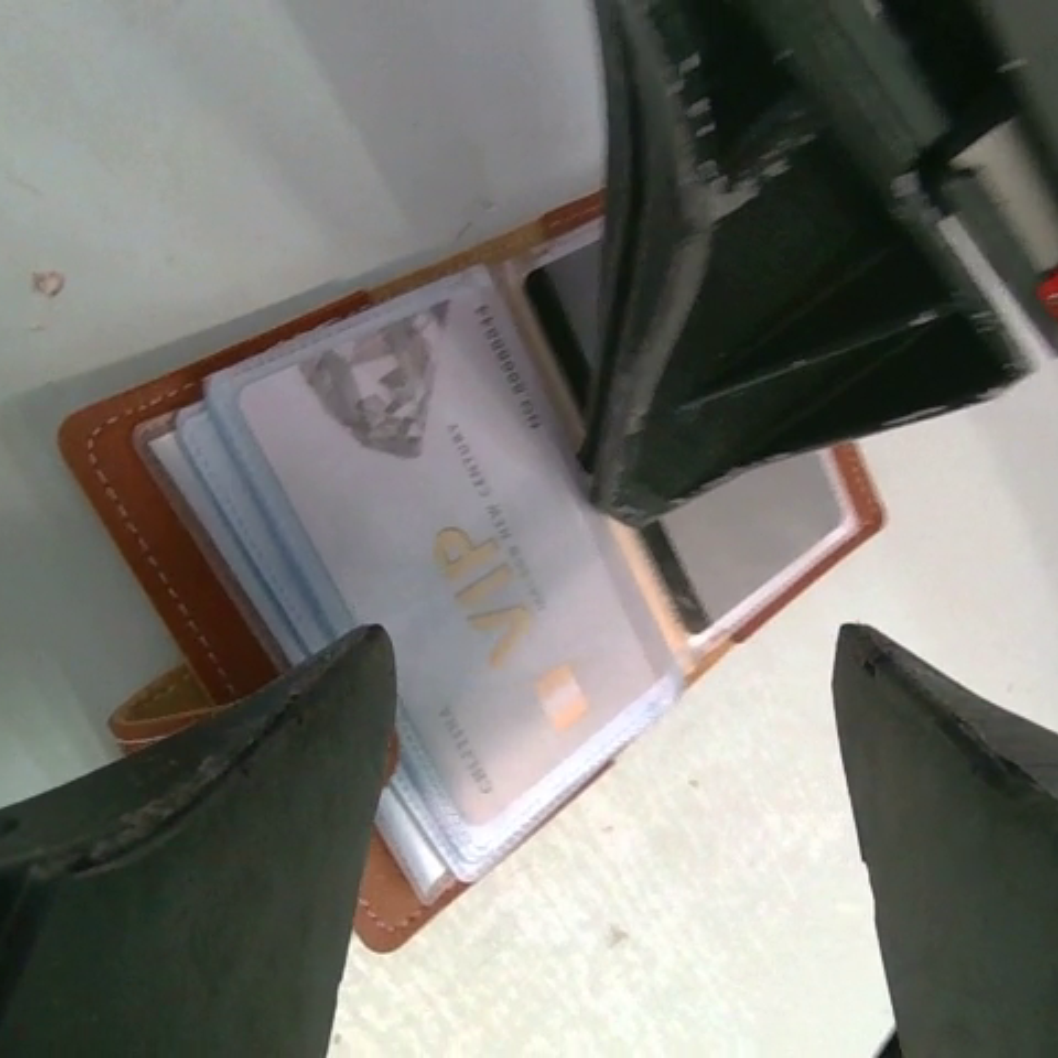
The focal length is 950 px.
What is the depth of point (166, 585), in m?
0.146
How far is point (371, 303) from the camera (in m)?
0.170
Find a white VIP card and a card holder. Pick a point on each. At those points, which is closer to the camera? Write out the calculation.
White VIP card: pixel (393, 435), depth ≈ 16.3 cm
Card holder: pixel (113, 435), depth ≈ 14.1 cm
Comparison: 14.1 < 16.3
Closer to the camera: card holder
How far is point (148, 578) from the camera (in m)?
0.145
